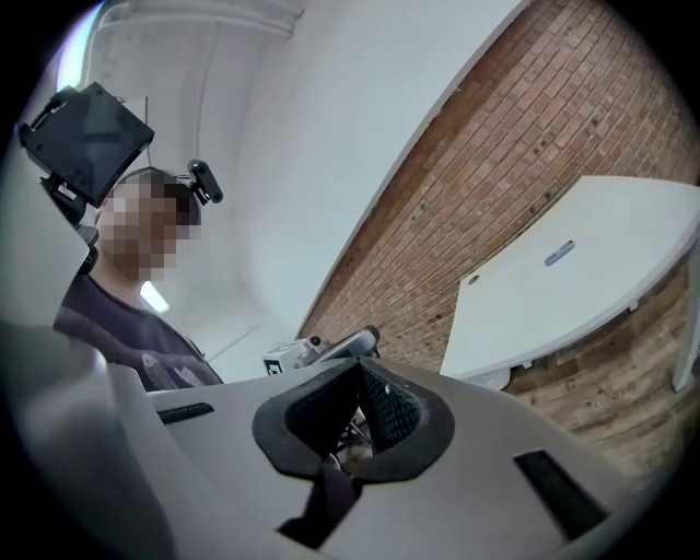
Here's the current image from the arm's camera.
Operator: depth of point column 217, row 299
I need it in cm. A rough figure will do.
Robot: 266 cm.
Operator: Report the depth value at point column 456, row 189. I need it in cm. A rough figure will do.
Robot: 66 cm.
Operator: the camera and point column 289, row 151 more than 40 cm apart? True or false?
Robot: True.
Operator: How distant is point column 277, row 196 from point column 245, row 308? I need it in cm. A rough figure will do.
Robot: 248 cm.
